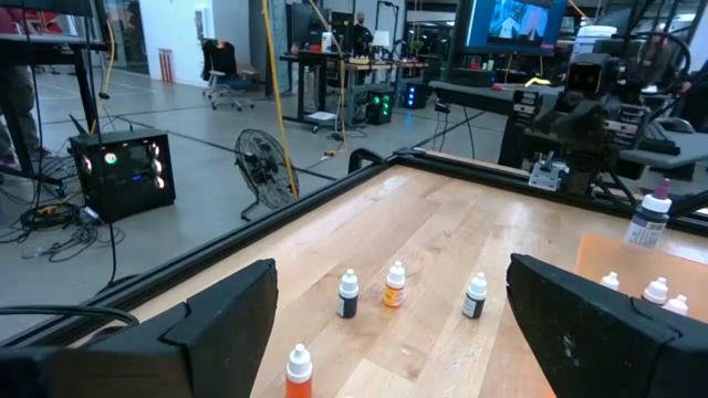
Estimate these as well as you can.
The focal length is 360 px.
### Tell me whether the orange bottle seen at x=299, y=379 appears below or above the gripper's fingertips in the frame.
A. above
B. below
B.

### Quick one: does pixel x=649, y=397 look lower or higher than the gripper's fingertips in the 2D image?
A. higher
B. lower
B.

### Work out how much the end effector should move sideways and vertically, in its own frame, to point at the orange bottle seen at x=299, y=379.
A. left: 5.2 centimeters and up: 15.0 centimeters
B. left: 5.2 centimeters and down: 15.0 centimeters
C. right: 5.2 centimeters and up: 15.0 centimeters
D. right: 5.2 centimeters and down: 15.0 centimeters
B.

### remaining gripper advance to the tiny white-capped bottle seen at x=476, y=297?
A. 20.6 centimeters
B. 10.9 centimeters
A.

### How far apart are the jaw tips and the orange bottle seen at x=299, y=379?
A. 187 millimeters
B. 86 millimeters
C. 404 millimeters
A.

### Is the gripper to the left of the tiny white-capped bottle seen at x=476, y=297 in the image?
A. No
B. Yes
B.

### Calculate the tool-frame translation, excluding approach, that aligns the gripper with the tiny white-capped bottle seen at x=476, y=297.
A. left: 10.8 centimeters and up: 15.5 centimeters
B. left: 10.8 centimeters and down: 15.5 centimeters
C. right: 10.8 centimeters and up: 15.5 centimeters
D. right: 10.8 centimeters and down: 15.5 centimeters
D.

